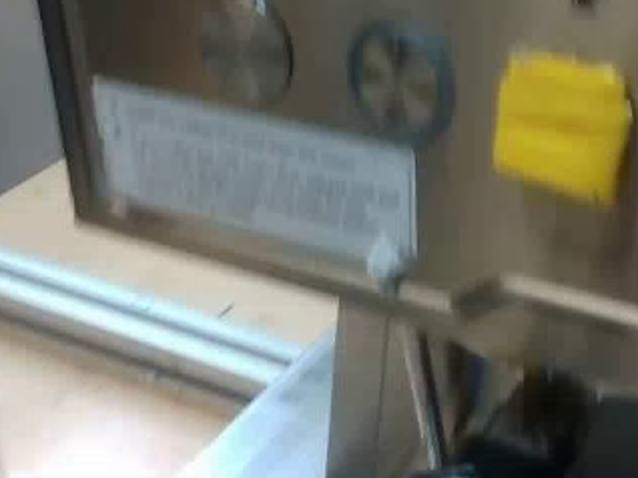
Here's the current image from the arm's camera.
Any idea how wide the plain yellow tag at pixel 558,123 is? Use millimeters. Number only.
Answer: 21
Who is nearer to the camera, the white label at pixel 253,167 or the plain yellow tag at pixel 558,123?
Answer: plain yellow tag
